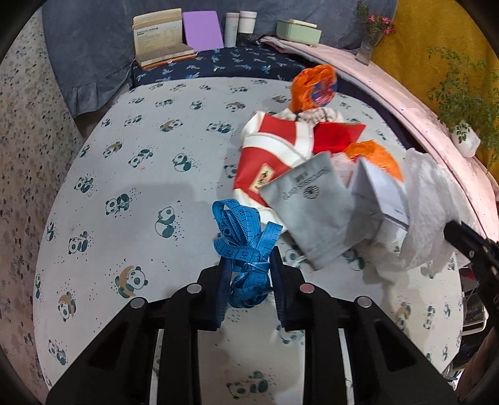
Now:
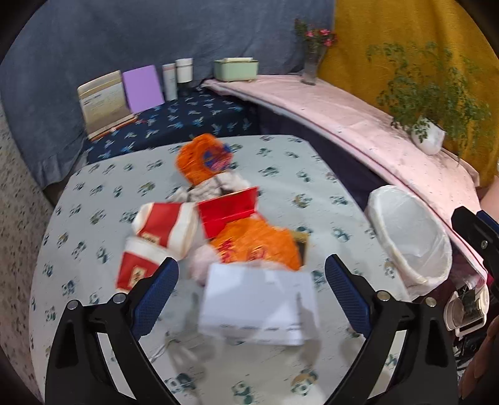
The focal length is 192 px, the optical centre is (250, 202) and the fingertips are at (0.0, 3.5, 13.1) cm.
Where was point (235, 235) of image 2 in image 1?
[363, 153]
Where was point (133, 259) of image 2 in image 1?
[263, 156]
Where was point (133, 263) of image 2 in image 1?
[262, 160]
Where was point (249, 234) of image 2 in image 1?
[378, 153]
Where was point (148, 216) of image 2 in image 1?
[262, 123]
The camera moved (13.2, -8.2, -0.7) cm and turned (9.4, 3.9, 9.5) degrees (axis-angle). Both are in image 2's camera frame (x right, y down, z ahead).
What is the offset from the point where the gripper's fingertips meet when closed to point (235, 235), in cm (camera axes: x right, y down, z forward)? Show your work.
In image 1: (363, 153)
Lens distortion: too large to triangulate
Depth ≈ 21.4 cm
Right of the camera = (x - centre x) × depth / focal length = (235 - 250) × 21.4 / 192 = -1.7 cm
Down from the camera = (y - centre y) × depth / focal length = (235 - 202) × 21.4 / 192 = 3.7 cm
From the fingertips = (right, down, depth) - fingertips = (-1.7, 3.7, 21.4) - (0.0, 3.5, 13.1) = (-1.7, 0.2, 8.3) cm
Would closing now pinch that exact spot? no
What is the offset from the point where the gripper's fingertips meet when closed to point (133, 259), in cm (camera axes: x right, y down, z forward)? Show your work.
In image 1: (263, 156)
Lens distortion: too large to triangulate
Depth ≈ 19.0 cm
Right of the camera ≈ -13.8 cm
Down from the camera ≈ 6.8 cm
From the fingertips = (right, down, depth) - fingertips = (-13.8, 6.8, 19.0) - (0.0, 3.5, 13.1) = (-13.8, 3.3, 5.9) cm
Would closing now pinch that exact spot? no
